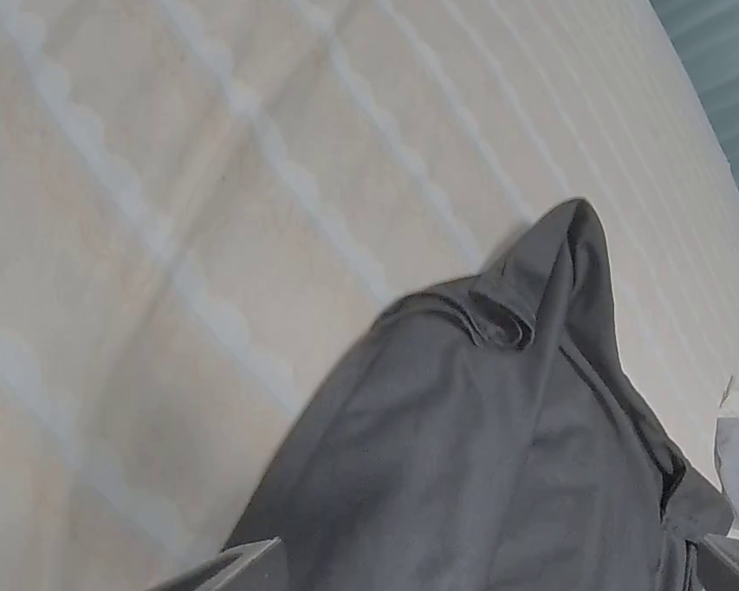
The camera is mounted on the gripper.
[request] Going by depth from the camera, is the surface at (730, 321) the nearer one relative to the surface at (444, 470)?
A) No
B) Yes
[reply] A
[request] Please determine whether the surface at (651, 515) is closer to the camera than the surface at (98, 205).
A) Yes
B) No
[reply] B
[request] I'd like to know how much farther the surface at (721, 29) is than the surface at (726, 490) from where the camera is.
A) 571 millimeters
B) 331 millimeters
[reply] A
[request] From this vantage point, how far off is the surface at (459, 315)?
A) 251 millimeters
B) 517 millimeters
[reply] A
